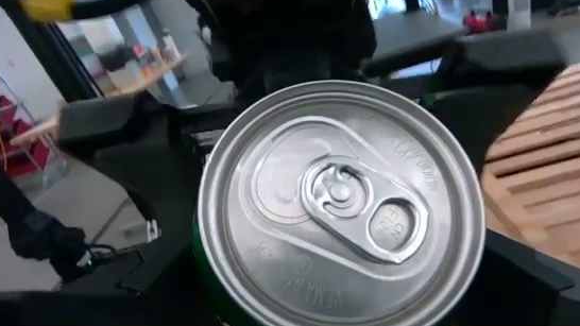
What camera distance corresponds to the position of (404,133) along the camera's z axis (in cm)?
7.0

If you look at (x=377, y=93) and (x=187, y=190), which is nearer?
(x=377, y=93)

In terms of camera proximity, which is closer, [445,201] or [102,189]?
[445,201]

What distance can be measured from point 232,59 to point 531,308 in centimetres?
11.6

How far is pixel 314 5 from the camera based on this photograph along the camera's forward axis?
0.117m

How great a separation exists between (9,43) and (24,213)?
14.765 ft

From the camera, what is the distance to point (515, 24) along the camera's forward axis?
313.7 cm

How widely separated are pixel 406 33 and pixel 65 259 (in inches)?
39.67

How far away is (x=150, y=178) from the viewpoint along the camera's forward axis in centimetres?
12.1

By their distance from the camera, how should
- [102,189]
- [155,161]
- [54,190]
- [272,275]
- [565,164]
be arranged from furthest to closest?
1. [54,190]
2. [102,189]
3. [565,164]
4. [155,161]
5. [272,275]

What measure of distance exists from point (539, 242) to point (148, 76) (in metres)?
2.678

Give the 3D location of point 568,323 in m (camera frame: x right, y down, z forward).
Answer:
(0.046, 0.026, 0.055)

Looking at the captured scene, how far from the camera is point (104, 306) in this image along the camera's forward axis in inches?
2.00

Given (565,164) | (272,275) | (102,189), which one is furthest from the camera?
(102,189)

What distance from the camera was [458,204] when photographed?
0.065 metres

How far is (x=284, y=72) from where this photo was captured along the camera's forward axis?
130 mm

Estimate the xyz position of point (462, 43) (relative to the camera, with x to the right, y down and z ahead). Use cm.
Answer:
(5.8, -4.0, 11.3)

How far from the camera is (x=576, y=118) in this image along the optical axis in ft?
1.149

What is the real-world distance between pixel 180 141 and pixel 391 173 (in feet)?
0.288

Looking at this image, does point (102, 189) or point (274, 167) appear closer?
point (274, 167)

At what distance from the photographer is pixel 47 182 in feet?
14.114

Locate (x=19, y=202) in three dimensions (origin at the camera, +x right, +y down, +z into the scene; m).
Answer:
(-0.473, 0.069, 0.602)

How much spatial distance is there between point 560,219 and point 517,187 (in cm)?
4.9
